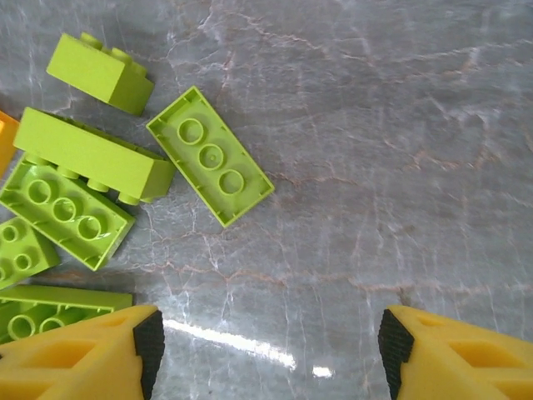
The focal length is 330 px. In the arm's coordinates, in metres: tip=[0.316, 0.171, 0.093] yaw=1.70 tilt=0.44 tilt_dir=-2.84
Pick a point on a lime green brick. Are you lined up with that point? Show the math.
Lime green brick: pixel (189, 129)
Where the gripper would land: (282, 260)
Offset right in the picture ≈ -0.047 m
Offset up in the picture ≈ 0.069 m
Picture right, in the arm's axes = (cos(yaw), sin(yaw)) = (cos(1.70), sin(1.70)) = (-0.129, 0.992)
Picture up, in the arm's axes = (-sin(yaw), cos(yaw)) = (-0.992, -0.129)
Move = offset right × picture right + offset up × picture up = -0.047 × (-0.129, 0.992) + 0.069 × (-0.992, -0.129) = (-0.062, -0.056) m
Target = tip + move = (0.316, 0.171) + (-0.062, -0.056) = (0.254, 0.115) m
Length of the move = √((-0.062)² + (-0.056)²) = 0.084 m
Lined up (within 0.02 m)? 0.084 ≥ 0.02, so no
